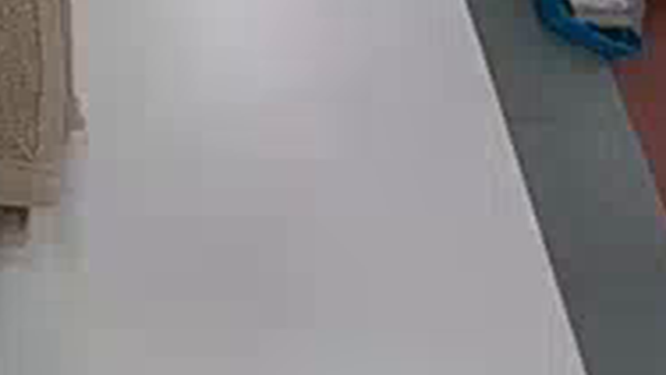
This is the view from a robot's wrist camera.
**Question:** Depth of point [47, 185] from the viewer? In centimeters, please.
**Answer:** ~26 cm.

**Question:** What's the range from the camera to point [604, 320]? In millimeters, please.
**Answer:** ~1775 mm.

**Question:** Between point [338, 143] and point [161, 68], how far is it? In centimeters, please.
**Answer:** ~9 cm.

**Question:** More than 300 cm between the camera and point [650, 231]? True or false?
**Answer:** False.

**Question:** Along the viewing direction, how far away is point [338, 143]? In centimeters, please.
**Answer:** ~36 cm.

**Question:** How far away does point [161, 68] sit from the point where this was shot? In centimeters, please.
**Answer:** ~32 cm.

